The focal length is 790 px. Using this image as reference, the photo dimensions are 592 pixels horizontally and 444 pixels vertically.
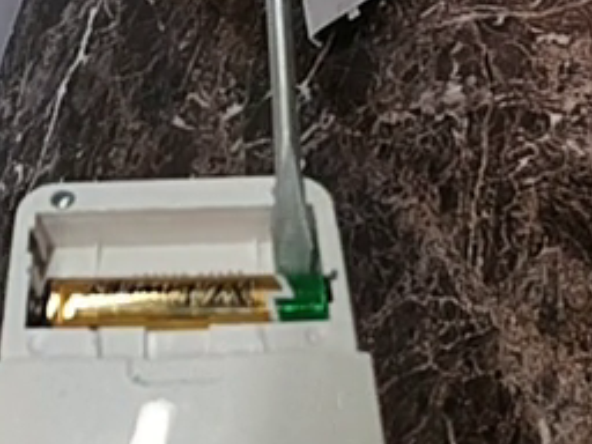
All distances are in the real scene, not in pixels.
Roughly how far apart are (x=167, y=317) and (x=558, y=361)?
0.591 feet

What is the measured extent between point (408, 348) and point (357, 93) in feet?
0.431

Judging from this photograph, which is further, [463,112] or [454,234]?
[463,112]

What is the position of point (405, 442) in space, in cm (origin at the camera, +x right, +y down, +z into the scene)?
(4.1, 7.9, 27.9)

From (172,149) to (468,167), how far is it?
0.642 ft

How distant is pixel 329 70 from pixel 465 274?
5.58 inches

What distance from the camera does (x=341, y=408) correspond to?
0.339 feet

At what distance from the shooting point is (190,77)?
18.32 inches

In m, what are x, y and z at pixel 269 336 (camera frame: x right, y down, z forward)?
(-0.004, 0.016, 0.111)

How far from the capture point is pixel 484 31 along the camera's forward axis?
334 mm

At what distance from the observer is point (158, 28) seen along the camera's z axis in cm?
51.7

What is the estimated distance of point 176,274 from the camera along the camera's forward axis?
0.121 m

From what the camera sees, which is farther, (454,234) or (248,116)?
(248,116)

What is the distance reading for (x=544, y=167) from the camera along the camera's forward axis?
28.8cm

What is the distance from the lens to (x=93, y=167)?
49.6cm

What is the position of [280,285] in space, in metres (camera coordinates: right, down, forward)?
(-0.002, 0.009, 0.118)

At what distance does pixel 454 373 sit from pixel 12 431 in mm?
207

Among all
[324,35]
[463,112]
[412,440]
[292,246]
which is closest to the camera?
[292,246]

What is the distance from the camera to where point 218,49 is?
459 millimetres

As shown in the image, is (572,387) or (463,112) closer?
(572,387)

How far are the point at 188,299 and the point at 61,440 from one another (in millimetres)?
29

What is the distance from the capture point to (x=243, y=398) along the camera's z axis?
0.337 ft

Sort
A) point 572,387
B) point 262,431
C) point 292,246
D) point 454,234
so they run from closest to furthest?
1. point 262,431
2. point 292,246
3. point 572,387
4. point 454,234
